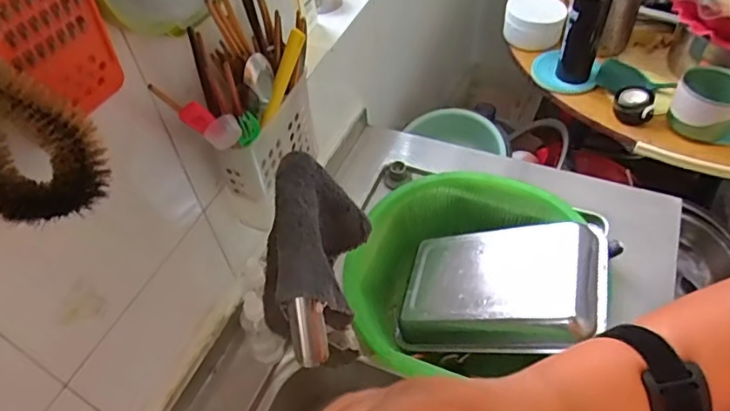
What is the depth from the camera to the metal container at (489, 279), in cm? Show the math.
Opposite edges: (405, 294), (607, 292)
Physical size parallel to the image plane ≈ 28.2 cm
Size in pixels = √((607 − 405)² + (294 − 292)²) = 202 px
Focal length ≈ 540 px
Distance from the camera = focal length × physical size ÷ size in pixels = 540 × 28.2 ÷ 202 = 75.4 cm
